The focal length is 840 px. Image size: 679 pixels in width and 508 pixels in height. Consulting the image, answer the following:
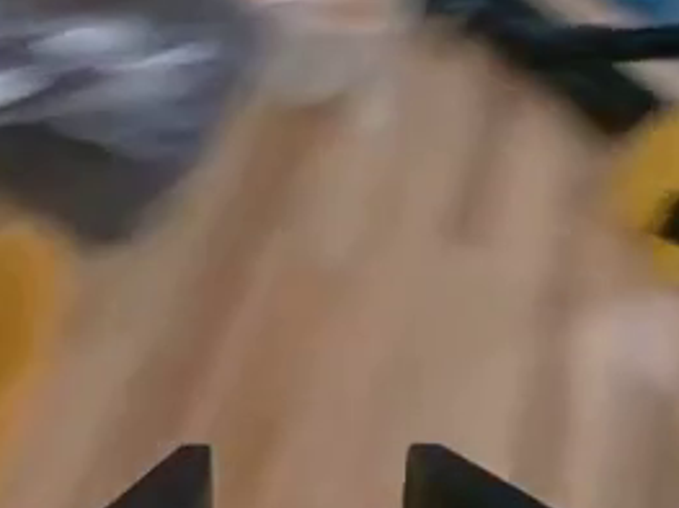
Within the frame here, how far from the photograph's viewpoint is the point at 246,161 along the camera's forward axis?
50.1cm

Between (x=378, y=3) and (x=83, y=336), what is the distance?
11.29 inches

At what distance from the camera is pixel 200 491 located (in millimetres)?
86

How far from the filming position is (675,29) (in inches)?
26.48

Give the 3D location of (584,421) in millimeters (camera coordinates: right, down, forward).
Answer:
(153, 107, 540)

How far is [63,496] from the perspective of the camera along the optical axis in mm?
340

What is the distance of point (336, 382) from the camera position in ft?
1.480

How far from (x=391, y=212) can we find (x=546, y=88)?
0.247m

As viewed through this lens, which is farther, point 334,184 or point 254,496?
point 334,184

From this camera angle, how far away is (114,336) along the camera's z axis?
39.3cm

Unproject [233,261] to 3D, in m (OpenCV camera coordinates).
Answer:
(-0.059, 0.005, 0.456)

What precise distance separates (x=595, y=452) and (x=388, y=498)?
0.165m

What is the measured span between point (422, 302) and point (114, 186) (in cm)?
21.2

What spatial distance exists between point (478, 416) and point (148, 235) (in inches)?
8.56

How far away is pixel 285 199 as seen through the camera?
501 millimetres

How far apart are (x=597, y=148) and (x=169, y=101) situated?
0.415 metres

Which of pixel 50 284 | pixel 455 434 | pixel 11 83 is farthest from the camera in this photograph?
pixel 455 434

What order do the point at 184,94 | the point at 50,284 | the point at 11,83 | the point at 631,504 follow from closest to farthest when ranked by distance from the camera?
the point at 50,284 < the point at 11,83 < the point at 184,94 < the point at 631,504

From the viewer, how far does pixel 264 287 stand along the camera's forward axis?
45.9 centimetres

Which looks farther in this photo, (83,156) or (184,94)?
(184,94)

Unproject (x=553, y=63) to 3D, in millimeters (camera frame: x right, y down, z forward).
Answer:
(169, -152, 714)

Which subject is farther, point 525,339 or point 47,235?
point 525,339

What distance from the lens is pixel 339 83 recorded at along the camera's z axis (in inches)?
21.28
